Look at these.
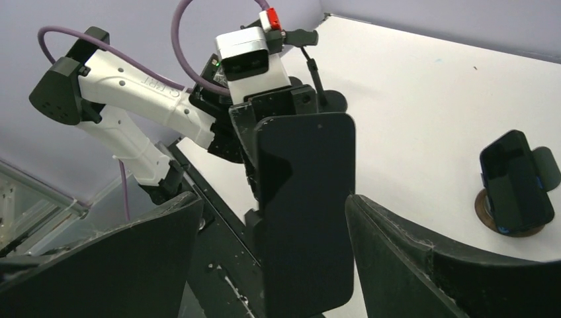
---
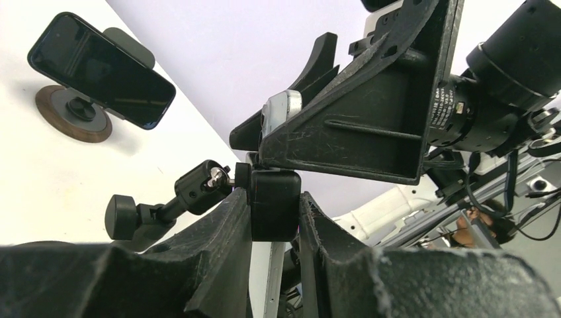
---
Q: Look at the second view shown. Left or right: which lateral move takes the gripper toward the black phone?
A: Left.
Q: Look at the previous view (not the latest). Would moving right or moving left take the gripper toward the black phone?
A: Right.
